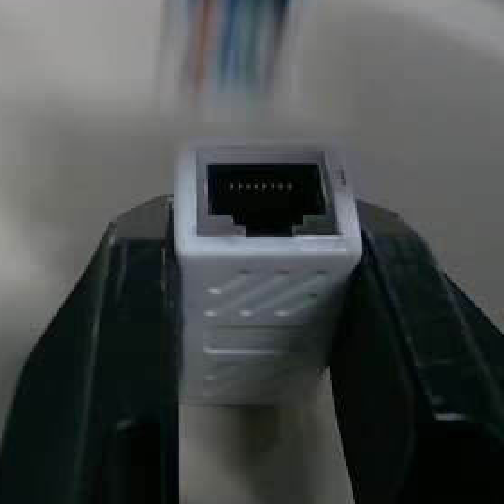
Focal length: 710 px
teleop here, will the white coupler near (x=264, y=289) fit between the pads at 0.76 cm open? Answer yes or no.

No

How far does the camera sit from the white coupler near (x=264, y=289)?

8.0 cm

